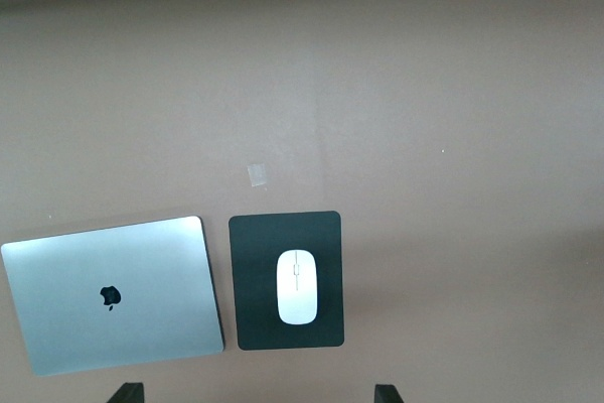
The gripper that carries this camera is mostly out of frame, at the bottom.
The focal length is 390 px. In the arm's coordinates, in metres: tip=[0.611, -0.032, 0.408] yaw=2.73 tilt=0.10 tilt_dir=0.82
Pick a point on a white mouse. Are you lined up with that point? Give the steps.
White mouse: pixel (296, 264)
Where the gripper would land: (287, 237)
Gap right in the image ≈ 0.013 m
Gap up in the image ≈ -0.039 m
Image right, in the arm's axes = (cos(yaw), sin(yaw)) = (cos(2.73), sin(2.73)) = (-0.916, 0.400)
Image up, in the arm's axes = (-sin(yaw), cos(yaw)) = (-0.400, -0.916)
Move = gap right × image right + gap up × image up = 0.013 × (-0.916, 0.400) + (-0.039) × (-0.400, -0.916) = (0.004, 0.041) m
Target = tip + move = (0.611, -0.032) + (0.004, 0.041) = (0.615, 0.009) m
Distance to move = √(0.004² + 0.041²) = 0.041 m
Lined up (within 0.02 m)? 0.041 ≥ 0.02, so no
